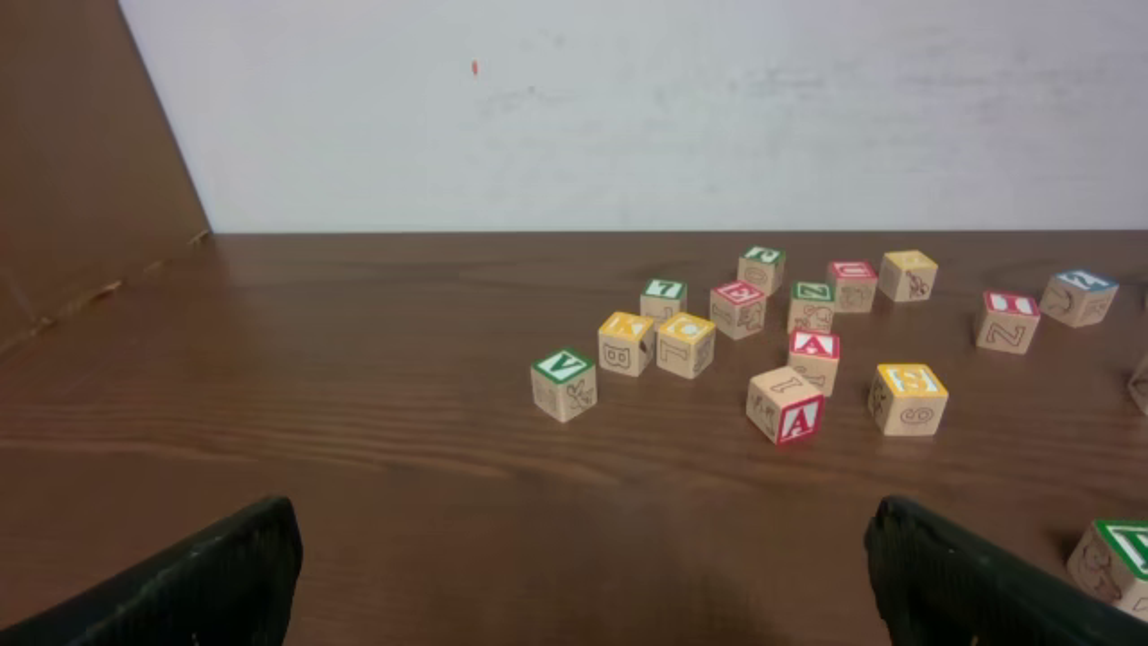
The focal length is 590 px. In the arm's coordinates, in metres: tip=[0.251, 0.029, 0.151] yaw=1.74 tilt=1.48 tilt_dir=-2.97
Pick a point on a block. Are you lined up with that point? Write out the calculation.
Block: at (786, 401)
Where the gripper would land if lowered straight down: below the picture
Offset right in the picture ~ 0.110 m
Offset up in the picture ~ 0.190 m
Picture right, in the arm's axes = (cos(yaw), sin(yaw)) = (cos(1.74), sin(1.74)) = (-0.168, 0.986)
Picture up, in the arm's axes = (-sin(yaw), cos(yaw)) = (-0.986, -0.168)
Move = offset right * picture right + offset up * picture up = 0.110 * (-0.168, 0.986) + 0.190 * (-0.986, -0.168) = (-0.206, 0.077) m
New position = tip + move = (0.251, 0.029) + (-0.206, 0.077) = (0.045, 0.106) m
Length of the move = sqrt((-0.206)**2 + 0.077**2) = 0.220 m
Lined up (within 0.02 m)? 0.220 >= 0.02, so no
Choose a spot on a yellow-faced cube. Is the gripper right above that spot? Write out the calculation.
Yellow-faced cube: at (687, 332)
Where the gripper would land if lowered straight down: below the picture
Offset right in the picture ~ 0.067 m
Offset up in the picture ~ 0.265 m
Picture right, in the arm's axes = (cos(yaw), sin(yaw)) = (cos(1.74), sin(1.74)) = (-0.168, 0.986)
Picture up, in the arm's axes = (-sin(yaw), cos(yaw)) = (-0.986, -0.168)
Move = offset right * picture right + offset up * picture up = 0.067 * (-0.168, 0.986) + 0.265 * (-0.986, -0.168) = (-0.273, 0.022) m
New position = tip + move = (0.251, 0.029) + (-0.273, 0.022) = (-0.022, 0.051) m
Length of the move = sqrt((-0.273)**2 + 0.022**2) = 0.274 m
Lined up (within 0.02 m)? 0.274 >= 0.02, so no
